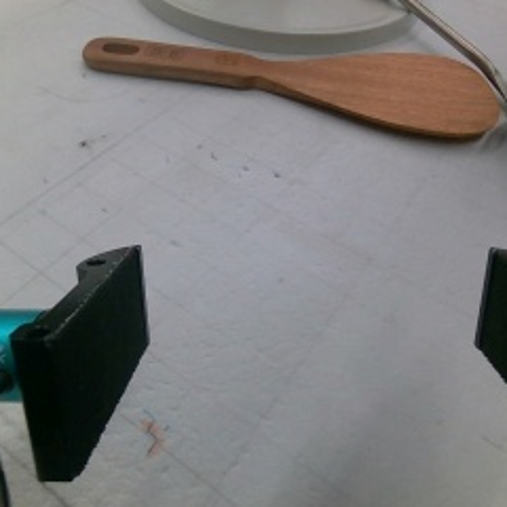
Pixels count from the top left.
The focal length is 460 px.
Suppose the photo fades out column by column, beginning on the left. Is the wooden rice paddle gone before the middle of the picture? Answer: no
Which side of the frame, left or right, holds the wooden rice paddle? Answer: right
